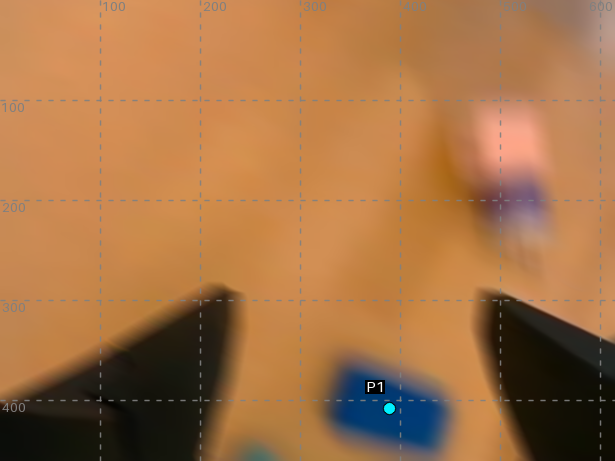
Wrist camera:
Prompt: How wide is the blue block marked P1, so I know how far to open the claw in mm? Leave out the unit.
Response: 40

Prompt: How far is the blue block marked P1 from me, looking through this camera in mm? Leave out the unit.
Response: 259

